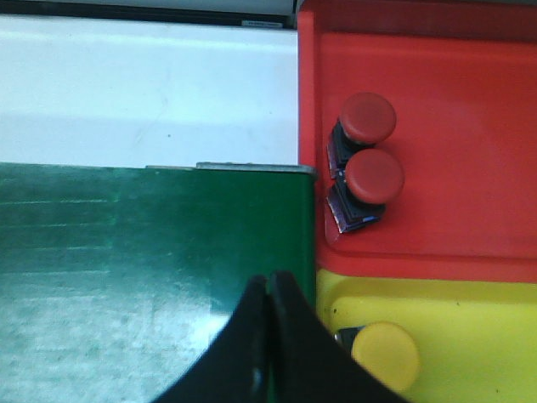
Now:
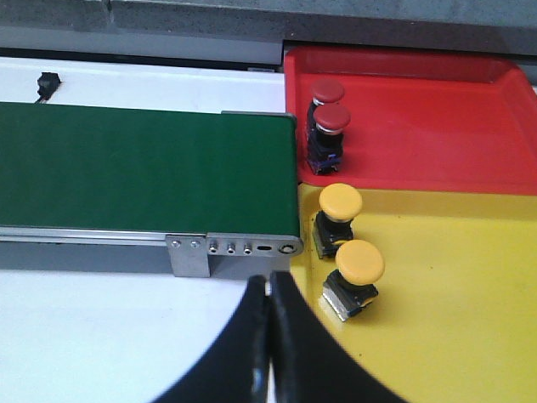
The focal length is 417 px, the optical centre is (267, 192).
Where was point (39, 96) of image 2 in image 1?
out of view
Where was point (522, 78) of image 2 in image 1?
out of view
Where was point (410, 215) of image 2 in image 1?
[474, 303]
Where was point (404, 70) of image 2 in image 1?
[481, 29]
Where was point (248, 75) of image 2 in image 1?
[243, 36]
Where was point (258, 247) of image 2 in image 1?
out of view
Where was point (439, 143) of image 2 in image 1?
[523, 166]
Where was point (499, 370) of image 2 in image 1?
out of view
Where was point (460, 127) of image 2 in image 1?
out of view
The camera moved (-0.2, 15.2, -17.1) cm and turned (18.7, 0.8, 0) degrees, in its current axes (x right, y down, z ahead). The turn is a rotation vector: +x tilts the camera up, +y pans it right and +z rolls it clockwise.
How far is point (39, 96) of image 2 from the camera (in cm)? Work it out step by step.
Same point in image 1: out of view, so can't triangulate
Depth by eye ≈ 54.0 cm
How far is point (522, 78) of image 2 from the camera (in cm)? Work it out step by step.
Same point in image 1: out of view, so can't triangulate
Depth by eye ≈ 55.6 cm
